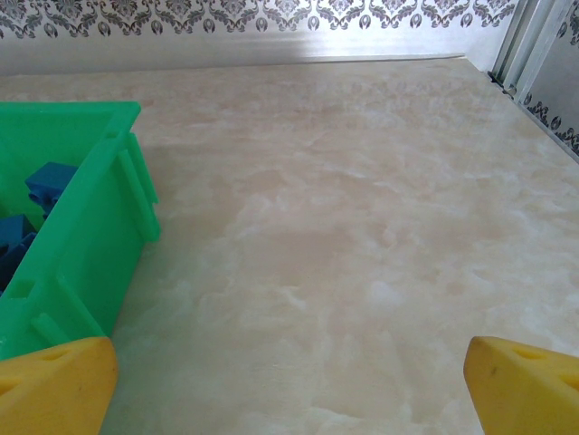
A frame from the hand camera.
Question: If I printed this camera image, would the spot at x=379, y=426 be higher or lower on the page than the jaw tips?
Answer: lower

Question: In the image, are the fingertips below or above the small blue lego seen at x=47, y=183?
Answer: below

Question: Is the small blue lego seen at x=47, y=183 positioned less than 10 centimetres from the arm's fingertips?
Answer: no

